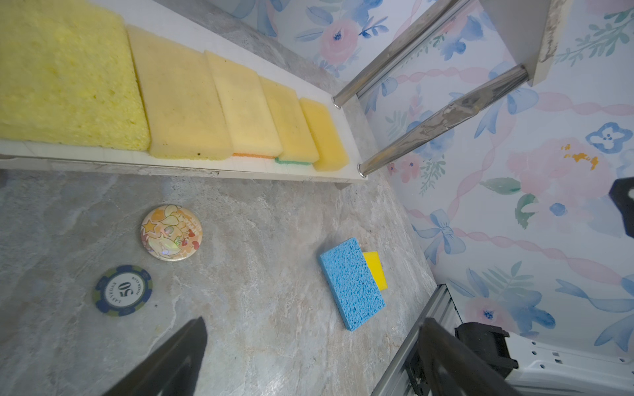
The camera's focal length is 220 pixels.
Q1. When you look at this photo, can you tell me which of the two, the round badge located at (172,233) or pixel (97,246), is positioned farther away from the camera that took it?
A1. round badge located at (172,233)

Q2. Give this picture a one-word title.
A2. Sponges

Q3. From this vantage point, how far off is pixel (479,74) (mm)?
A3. 651

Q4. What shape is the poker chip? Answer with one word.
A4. Round

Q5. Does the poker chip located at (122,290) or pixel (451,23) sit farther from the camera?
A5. pixel (451,23)

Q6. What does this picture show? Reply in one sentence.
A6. A row of yellow sponges sits on a white shelf above a grey marbled surface holding a blue sponge, a yellow piece, a poker chip and a cartoon badge, with floral wallpaper behind.

